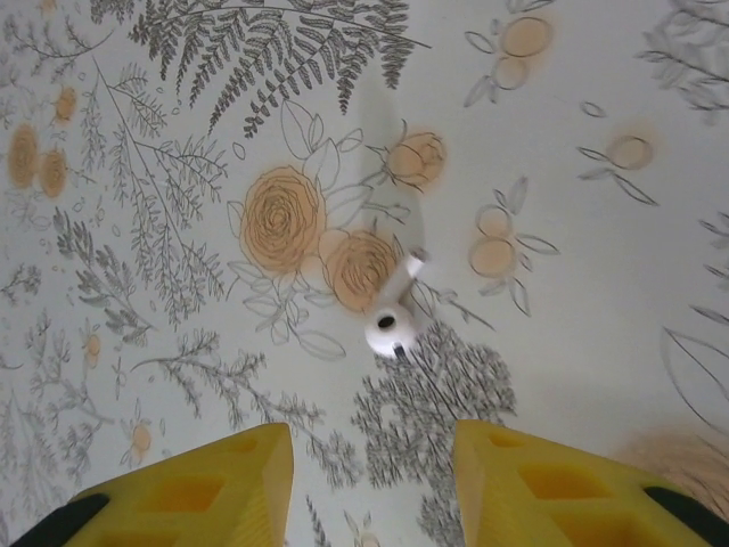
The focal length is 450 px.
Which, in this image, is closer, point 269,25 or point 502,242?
point 502,242

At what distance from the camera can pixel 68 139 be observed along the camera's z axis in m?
0.25

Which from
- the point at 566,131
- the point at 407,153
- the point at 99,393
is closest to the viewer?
the point at 566,131

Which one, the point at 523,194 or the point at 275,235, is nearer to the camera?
the point at 523,194

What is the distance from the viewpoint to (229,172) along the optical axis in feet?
0.59

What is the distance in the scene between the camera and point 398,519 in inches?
5.54

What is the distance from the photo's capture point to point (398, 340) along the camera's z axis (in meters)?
0.13

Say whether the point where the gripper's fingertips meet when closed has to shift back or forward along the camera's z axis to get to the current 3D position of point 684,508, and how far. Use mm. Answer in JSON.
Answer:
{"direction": "back", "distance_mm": 35}

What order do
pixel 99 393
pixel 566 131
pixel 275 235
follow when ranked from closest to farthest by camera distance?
pixel 566 131 → pixel 275 235 → pixel 99 393

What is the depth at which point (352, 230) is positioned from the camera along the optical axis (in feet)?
0.49

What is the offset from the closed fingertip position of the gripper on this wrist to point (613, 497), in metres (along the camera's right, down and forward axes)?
(0.033, -0.004, -0.032)

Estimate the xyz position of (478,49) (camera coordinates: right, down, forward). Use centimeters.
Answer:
(3.2, -6.5, 12.9)

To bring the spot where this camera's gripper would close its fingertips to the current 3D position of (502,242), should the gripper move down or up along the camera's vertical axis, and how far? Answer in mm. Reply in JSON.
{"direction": "up", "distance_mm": 44}

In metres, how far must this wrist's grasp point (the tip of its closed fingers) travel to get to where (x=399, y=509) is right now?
0.06

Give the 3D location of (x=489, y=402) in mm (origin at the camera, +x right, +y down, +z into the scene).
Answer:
(35, 37, 126)

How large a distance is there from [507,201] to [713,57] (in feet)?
0.18

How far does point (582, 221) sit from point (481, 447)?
6.8cm

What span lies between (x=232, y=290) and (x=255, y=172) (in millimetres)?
47

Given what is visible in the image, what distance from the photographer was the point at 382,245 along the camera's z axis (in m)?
0.14

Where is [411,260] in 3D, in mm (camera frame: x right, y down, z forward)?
(13, -4, 133)

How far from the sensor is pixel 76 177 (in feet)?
0.79

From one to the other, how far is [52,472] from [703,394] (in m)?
0.31

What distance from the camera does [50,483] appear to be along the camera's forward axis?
0.828ft

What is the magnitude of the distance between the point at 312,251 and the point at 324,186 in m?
0.02

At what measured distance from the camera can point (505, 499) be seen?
0.06m

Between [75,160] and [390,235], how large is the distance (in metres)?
0.20

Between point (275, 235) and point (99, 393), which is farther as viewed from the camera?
point (99, 393)
